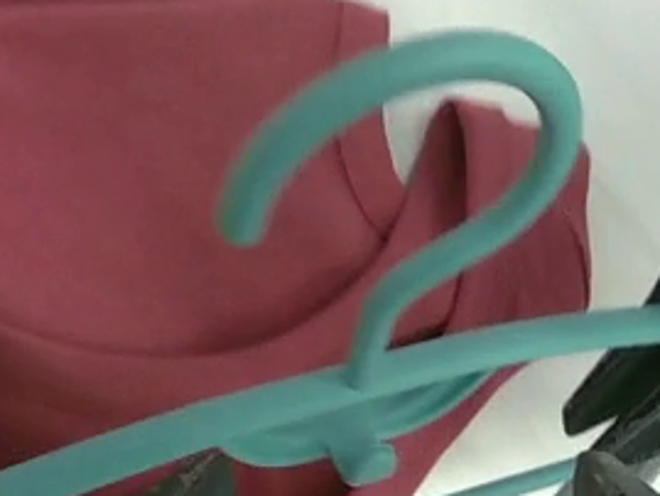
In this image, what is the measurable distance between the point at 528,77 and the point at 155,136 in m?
0.202

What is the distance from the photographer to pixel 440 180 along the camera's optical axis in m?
0.368

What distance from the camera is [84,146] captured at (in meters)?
0.304

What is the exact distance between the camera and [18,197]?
0.286 m

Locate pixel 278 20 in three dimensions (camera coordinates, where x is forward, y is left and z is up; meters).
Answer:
(0.343, 0.017, 0.077)

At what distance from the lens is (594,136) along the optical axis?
420mm

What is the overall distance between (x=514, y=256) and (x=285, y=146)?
0.236 meters

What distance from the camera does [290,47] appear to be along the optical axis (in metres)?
0.344

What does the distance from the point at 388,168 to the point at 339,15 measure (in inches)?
2.22

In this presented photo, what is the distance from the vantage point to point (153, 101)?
1.045 ft

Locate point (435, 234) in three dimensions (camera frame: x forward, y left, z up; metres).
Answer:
(0.354, -0.039, 0.004)

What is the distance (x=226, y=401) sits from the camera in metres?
0.184

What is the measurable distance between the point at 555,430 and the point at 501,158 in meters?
0.110

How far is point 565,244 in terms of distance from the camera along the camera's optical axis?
36.7 cm

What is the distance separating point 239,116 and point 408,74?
21.2 centimetres

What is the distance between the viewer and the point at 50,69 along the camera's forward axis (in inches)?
11.91

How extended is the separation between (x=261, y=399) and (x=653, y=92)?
12.59 inches

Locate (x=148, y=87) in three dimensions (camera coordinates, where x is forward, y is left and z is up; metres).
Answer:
(0.318, 0.057, 0.050)
